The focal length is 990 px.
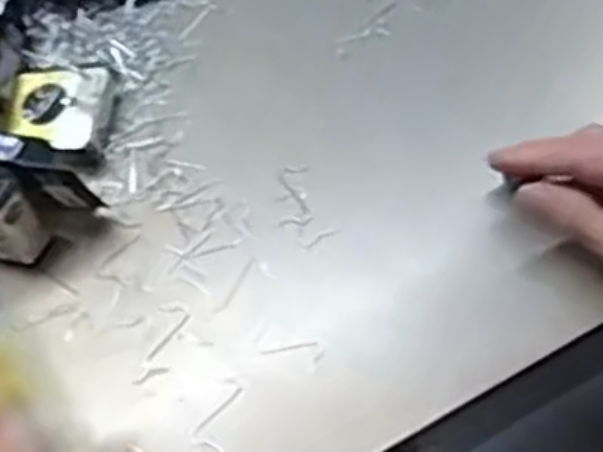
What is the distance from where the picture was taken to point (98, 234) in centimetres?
52.6

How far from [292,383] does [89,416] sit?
9.8 cm

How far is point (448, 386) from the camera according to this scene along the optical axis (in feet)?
1.512

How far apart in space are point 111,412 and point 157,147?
0.497 feet

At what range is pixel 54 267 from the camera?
1.708 feet

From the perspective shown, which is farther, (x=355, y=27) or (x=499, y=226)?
(x=355, y=27)

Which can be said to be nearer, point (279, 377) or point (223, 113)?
point (279, 377)

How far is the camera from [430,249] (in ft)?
1.653

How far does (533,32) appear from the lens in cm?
55.4

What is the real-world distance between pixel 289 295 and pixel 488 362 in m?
0.103

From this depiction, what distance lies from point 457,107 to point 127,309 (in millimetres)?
206

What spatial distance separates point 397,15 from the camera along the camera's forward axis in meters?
0.571

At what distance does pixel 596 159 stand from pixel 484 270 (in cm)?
8.5

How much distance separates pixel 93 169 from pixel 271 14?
14.0 cm

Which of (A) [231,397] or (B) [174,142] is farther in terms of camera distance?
(B) [174,142]

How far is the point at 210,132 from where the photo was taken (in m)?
0.545

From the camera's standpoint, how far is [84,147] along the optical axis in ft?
1.773

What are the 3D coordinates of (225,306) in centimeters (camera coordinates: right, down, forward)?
(-3.8, 4.0, 49.3)

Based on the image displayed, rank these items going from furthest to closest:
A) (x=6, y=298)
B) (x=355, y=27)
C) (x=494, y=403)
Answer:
1. (x=355, y=27)
2. (x=6, y=298)
3. (x=494, y=403)

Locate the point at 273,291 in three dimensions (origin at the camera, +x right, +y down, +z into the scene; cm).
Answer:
(-1.4, 3.3, 49.6)

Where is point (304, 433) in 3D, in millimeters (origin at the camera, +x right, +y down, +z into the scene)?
(1, 95, 454)

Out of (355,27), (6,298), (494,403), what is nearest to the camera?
(494,403)

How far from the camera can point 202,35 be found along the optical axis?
22.81 inches
